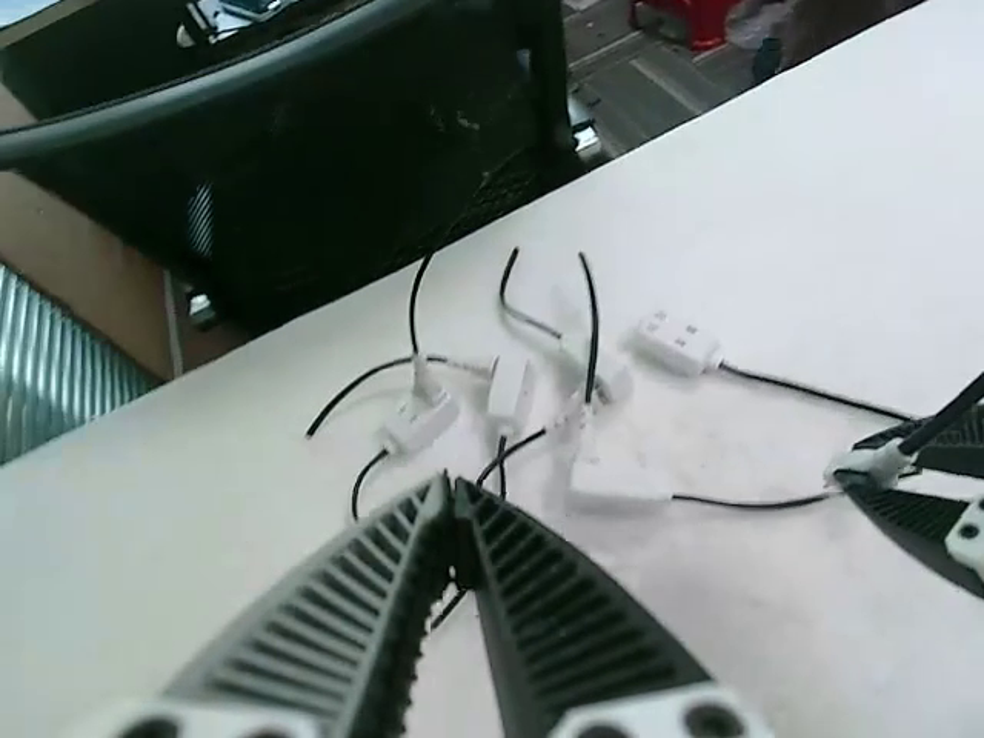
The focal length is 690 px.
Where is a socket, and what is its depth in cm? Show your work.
Pixel: (678, 342)
Edge pixels: (635, 328), (719, 364)
Apparent span = √((719 - 635)² + (364 - 328)²) = 91 px
Actual span ≈ 5.6 cm
Depth = focal length · actual span / apparent span = 690 · 5.6 / 91 = 42.5 cm
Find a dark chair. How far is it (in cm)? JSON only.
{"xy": [340, 137], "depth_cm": 61.9}
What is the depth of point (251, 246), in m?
0.704
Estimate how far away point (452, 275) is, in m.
0.553
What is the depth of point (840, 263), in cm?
46.0
